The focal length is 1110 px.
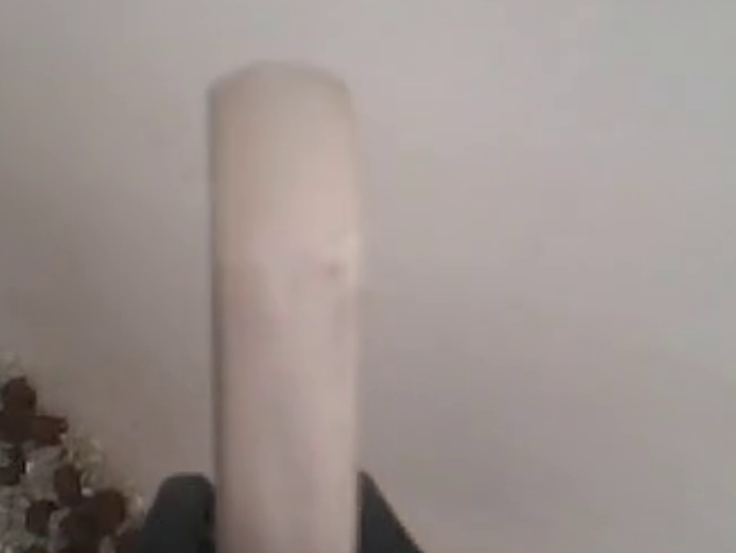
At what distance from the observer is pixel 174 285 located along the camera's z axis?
0.700 ft

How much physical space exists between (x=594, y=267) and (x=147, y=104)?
0.316 feet

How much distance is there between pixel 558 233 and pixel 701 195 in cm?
2.1

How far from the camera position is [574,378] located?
17.4 centimetres

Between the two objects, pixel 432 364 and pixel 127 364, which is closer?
pixel 432 364

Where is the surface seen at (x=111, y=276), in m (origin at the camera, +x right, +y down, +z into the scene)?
(-0.052, 0.000, 0.221)

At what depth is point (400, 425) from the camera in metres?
0.187

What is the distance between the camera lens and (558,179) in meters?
0.178

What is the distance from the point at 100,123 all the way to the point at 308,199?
167 millimetres

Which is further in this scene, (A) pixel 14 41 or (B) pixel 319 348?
(A) pixel 14 41

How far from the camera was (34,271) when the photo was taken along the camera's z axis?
0.758 feet

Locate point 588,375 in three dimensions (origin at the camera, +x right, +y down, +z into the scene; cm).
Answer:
(3.3, 1.5, 17.3)

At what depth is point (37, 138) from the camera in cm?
23.4

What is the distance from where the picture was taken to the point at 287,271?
6.9 centimetres

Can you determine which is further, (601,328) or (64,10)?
(64,10)

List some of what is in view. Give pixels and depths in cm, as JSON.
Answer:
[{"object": "brush", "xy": [281, 337], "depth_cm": 7.0}]

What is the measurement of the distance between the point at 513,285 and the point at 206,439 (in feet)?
0.217

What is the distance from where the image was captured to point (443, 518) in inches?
7.19
